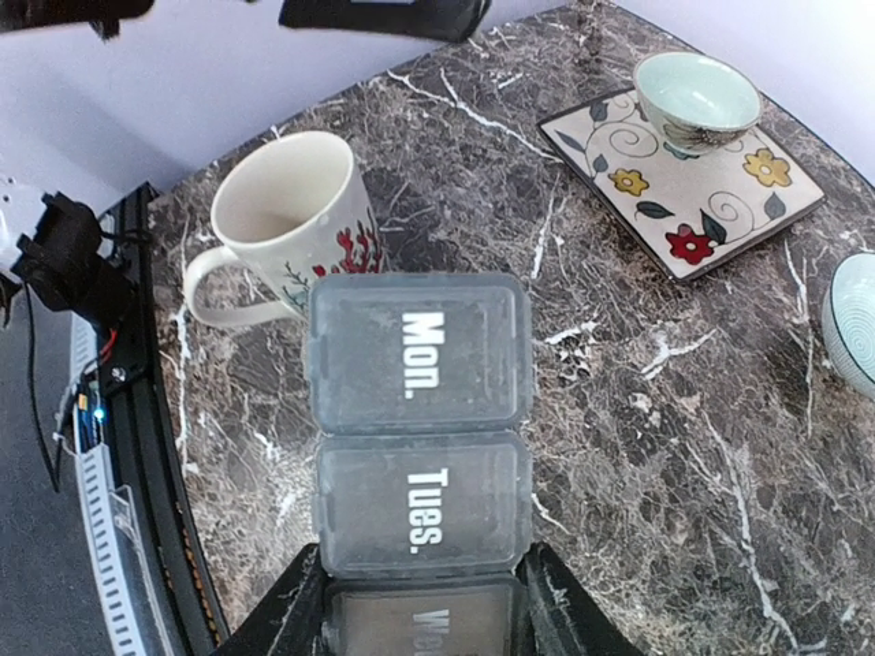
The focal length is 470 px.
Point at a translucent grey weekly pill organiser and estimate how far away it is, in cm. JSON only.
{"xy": [414, 354], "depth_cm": 8.1}
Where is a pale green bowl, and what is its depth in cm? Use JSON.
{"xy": [700, 103], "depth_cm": 34.8}
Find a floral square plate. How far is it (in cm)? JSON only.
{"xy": [691, 208], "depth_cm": 33.7}
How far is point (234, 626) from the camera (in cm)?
26.7
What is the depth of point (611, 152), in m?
0.380
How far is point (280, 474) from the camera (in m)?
0.317
